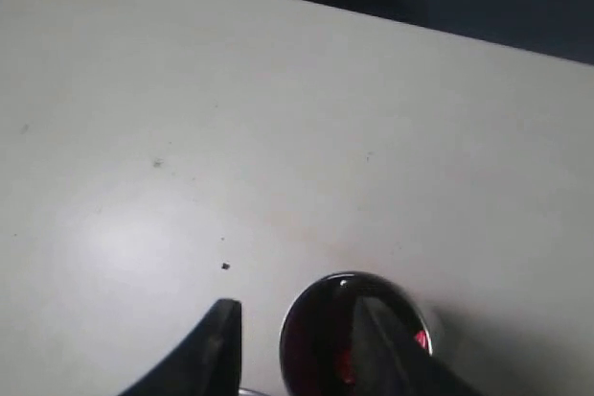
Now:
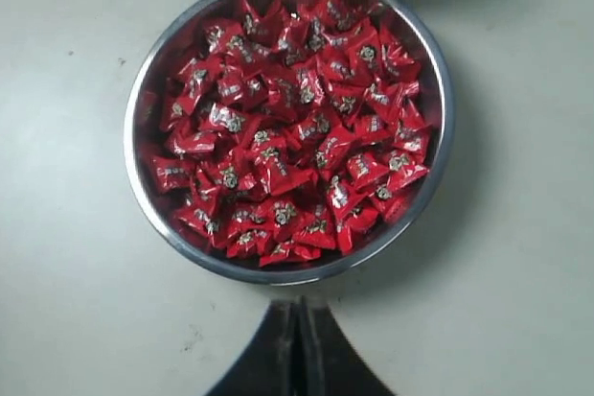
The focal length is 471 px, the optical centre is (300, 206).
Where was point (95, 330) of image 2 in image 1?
out of view
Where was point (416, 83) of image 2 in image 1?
out of view
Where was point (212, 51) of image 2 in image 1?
out of view
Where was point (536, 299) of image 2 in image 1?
out of view
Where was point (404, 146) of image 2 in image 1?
out of view
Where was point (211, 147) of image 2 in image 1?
out of view
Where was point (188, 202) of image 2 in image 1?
out of view
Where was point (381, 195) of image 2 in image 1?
out of view
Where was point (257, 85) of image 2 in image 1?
out of view
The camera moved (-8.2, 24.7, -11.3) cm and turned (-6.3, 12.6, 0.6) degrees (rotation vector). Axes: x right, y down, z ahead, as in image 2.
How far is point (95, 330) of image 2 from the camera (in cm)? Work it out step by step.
In image 1: out of view, so can't triangulate
Estimated depth ≈ 35.8 cm
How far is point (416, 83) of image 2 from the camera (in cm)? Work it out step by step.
In image 1: out of view, so can't triangulate
Estimated depth ≈ 34.6 cm
